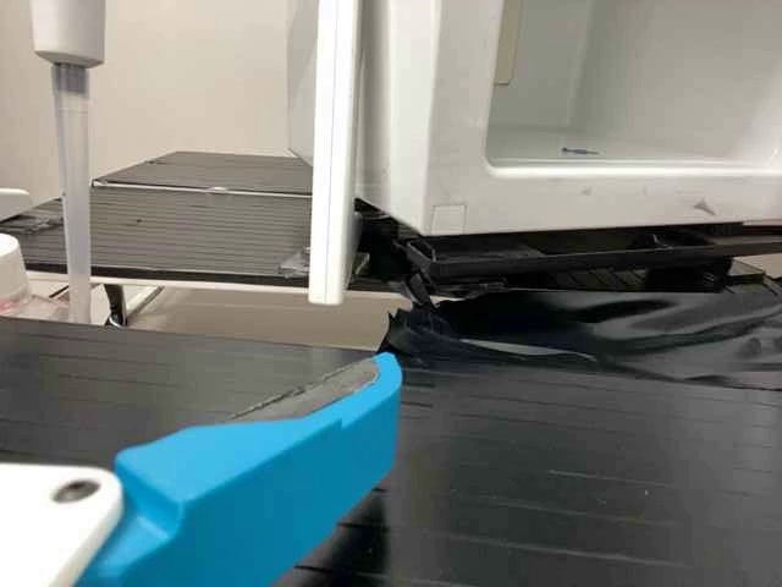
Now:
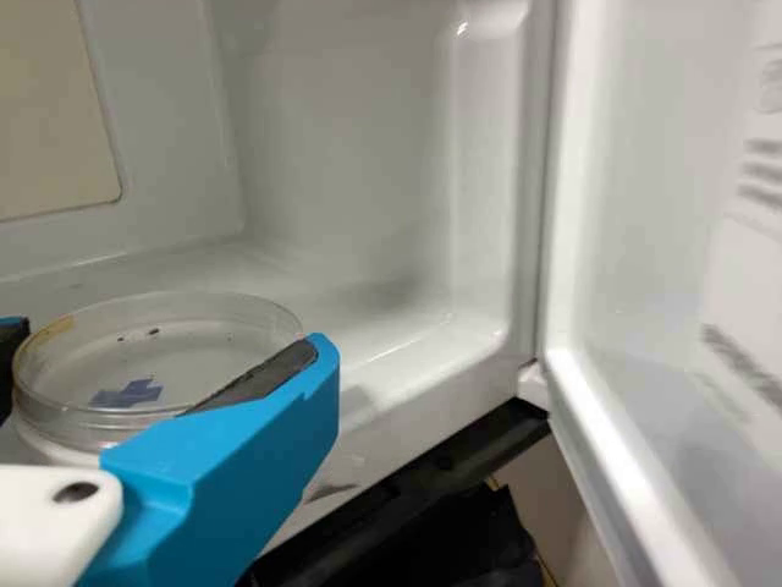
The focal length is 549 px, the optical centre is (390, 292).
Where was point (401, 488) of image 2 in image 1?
[702, 231]
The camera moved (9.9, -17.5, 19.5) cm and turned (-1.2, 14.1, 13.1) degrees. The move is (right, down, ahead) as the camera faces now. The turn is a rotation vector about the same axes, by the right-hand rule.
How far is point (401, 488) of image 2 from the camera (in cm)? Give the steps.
Same point in image 1: (702, 231)
Lens distortion: small
Corrected for the turn = (702, 231) rotated by (1.2, -14.1, -13.1) degrees = (524, 177)
Shift in y = 177 - 488 = -311 px
Pixels from centre = 177 - 292 = -115 px
Depth = (focal length * move down - pixels from centre * move ahead) / shift = (549 * (-17.5) - (-115) * 19.5) / (-311) = (-9607.5 - (-2242.5)) / (-311) = -7365 / (-311) = 23.7 cm
